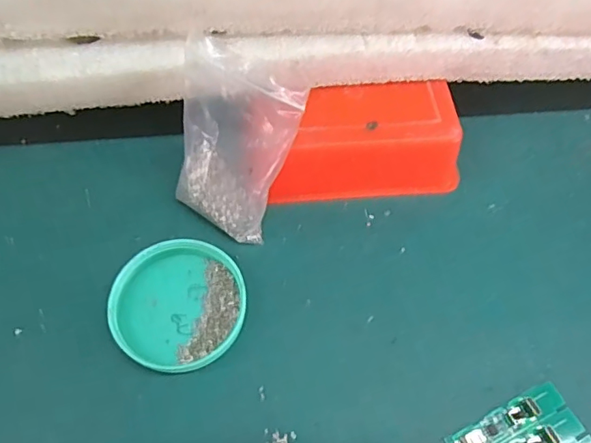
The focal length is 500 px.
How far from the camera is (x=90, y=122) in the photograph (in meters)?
0.317

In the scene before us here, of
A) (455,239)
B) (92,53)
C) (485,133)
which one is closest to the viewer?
(92,53)

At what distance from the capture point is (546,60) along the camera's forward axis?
0.286m

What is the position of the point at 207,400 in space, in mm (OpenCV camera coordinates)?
(-42, 86, 241)

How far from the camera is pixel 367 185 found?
0.973 ft

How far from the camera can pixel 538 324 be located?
0.872ft

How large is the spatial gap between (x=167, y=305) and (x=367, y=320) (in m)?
0.106

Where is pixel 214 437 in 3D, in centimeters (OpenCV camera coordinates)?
(-3.8, 10.1, 23.4)

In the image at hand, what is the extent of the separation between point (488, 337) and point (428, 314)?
0.033 metres

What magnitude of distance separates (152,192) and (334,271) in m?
0.119

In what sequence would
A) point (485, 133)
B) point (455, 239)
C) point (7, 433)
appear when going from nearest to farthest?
point (7, 433), point (455, 239), point (485, 133)

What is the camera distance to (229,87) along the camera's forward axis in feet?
0.800

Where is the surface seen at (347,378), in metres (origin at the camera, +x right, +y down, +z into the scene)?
(0.026, 0.078, 0.249)

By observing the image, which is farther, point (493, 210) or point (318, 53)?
point (493, 210)

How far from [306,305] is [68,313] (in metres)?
0.125

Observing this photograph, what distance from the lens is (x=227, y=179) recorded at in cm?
28.3

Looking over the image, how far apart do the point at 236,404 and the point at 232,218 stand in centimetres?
9.9

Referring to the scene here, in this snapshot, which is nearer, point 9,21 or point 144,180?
point 9,21

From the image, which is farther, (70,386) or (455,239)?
(455,239)

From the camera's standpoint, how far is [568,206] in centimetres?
30.5

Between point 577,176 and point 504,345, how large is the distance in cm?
12.8

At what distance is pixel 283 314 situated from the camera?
0.263 m

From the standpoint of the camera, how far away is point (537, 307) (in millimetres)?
270
